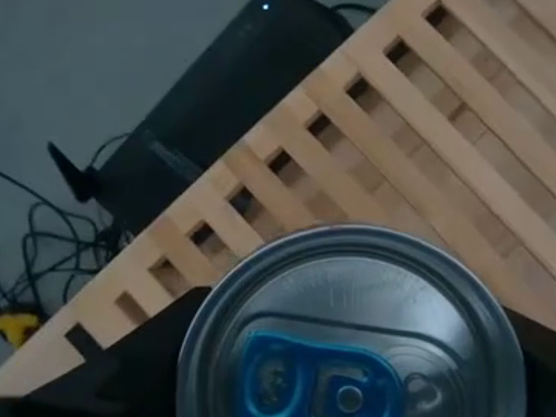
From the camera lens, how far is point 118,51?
1.319m

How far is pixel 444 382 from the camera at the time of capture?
7.1 centimetres

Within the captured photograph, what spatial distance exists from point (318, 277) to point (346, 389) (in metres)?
0.017

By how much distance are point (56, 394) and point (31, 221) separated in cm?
139.5

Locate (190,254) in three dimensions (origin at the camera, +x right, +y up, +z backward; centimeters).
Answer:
(-4.4, -2.3, -25.5)

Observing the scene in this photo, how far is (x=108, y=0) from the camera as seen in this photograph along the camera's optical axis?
132.9 cm

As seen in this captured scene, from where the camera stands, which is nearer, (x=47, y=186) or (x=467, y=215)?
(x=467, y=215)

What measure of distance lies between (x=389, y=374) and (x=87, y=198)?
80.2 cm

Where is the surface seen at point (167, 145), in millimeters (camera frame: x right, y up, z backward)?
(-167, 94, -770)

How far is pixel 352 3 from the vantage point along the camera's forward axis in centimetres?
126.5

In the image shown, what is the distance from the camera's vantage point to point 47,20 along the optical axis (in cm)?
134.2

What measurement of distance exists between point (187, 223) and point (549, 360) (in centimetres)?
20.5

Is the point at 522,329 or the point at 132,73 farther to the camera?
the point at 132,73

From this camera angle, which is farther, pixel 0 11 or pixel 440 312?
pixel 0 11

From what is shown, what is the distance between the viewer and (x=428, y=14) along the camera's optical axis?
256 millimetres

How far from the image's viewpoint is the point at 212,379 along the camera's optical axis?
73mm

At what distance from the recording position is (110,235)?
4.136 ft
